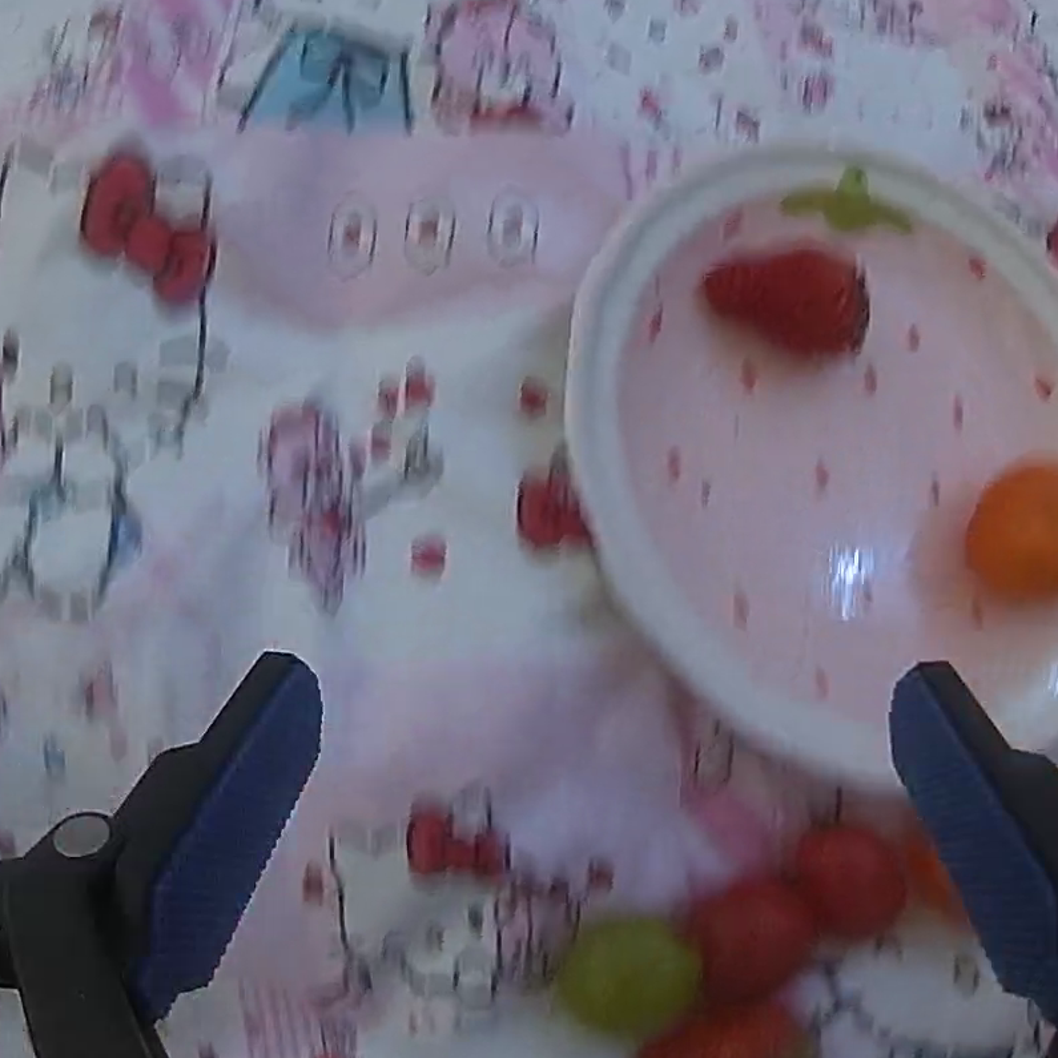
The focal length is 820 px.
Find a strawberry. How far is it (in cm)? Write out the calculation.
Location: (808, 300)
Endpoints: (704, 301), (868, 301)
Size in pixels = 868 - 704 = 164 px
Physical size ≈ 4.8 cm
Depth = focal length * physical size / size in pixels = 820 * 4.8 / 164 = 24.0 cm
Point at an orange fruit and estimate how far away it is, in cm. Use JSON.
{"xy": [1037, 522], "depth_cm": 21.1}
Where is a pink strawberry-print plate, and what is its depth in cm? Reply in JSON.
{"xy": [779, 510], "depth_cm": 23.0}
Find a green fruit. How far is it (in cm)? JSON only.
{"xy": [631, 978], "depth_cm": 15.1}
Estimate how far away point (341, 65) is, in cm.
21.7
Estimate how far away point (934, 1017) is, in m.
0.168
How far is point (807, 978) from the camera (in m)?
0.176
